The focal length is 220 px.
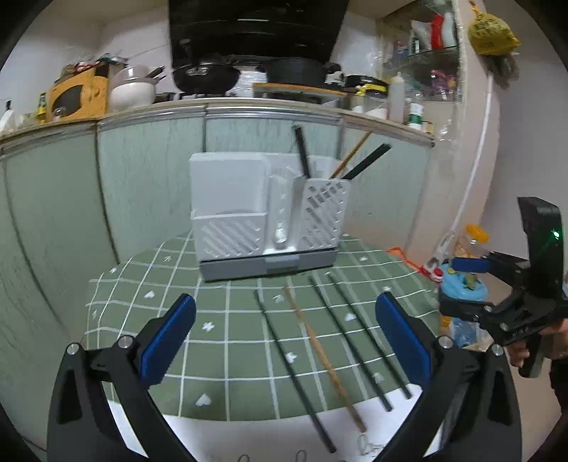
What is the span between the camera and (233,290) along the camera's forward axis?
1.031ft

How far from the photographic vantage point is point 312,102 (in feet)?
2.92

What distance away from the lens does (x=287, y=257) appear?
34.0cm

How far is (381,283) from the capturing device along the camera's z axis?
1.182 feet

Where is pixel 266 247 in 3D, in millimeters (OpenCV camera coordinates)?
(-27, 17, 340)

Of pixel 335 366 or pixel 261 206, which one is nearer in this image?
pixel 335 366

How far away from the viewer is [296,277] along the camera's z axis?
359 millimetres

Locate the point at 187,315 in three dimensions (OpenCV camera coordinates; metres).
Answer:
(-0.050, 0.040, 0.099)

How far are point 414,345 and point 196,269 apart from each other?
0.35 m

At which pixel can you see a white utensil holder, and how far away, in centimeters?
(263,213), 30.3 centimeters

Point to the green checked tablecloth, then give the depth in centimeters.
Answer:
(220, 341), 23.2 centimeters

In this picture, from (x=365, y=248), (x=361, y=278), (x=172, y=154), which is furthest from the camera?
(x=172, y=154)

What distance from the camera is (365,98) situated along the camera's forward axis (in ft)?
2.32

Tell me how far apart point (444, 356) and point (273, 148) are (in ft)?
2.31

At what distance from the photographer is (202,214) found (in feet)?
0.97

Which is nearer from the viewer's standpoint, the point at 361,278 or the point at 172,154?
the point at 361,278

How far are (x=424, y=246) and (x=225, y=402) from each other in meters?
0.95

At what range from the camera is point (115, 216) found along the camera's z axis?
677mm

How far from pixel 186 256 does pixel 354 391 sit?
1.147ft
